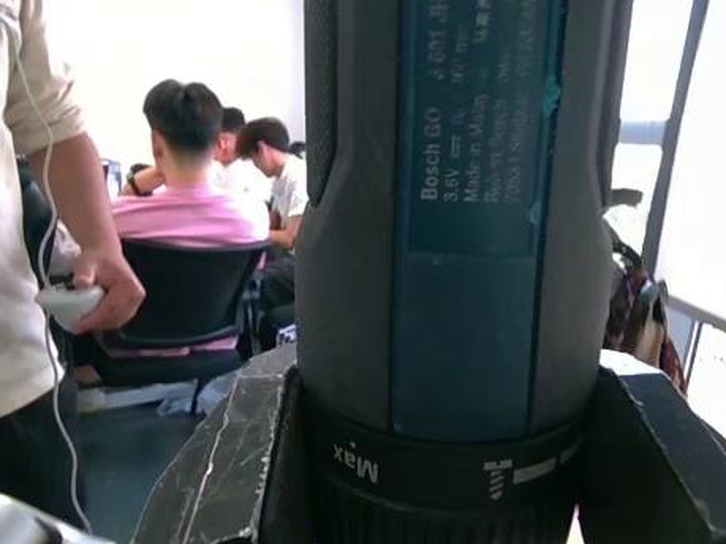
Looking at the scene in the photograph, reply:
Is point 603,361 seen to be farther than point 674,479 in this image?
Yes

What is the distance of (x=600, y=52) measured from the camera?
0.201 ft

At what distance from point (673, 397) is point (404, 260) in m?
0.037

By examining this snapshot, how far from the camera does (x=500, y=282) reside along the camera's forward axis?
0.209ft

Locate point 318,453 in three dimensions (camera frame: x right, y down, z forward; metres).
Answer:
(-0.006, 0.023, 0.079)

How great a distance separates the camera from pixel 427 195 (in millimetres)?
62

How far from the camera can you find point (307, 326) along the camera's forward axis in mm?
76

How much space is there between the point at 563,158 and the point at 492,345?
0.068 ft

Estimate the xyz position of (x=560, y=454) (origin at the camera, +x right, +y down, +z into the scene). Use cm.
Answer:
(2.4, 2.2, 7.3)

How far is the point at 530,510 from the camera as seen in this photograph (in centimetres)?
7.3

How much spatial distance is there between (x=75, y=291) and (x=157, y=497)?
79.1 cm

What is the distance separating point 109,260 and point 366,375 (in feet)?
2.692

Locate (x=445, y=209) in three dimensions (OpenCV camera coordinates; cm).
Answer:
(0.8, -0.6, 6.2)

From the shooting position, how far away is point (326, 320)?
7.2 cm

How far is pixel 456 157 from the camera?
61 millimetres

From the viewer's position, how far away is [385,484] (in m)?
0.072

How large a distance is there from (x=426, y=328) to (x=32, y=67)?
0.879 m

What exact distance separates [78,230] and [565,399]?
86.8 centimetres

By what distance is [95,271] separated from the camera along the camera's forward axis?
80.5 centimetres
